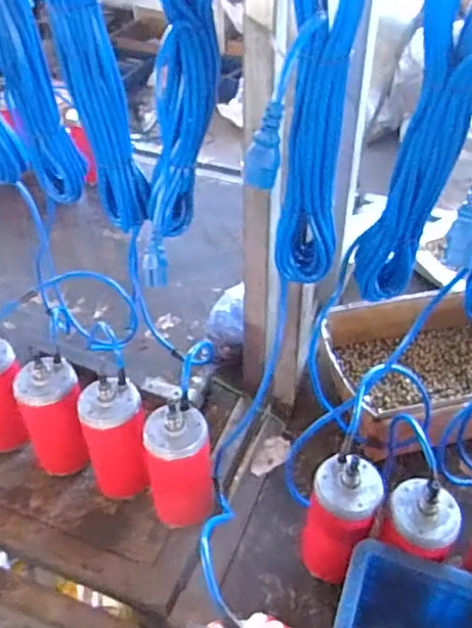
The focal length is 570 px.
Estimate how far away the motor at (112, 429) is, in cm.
76.2
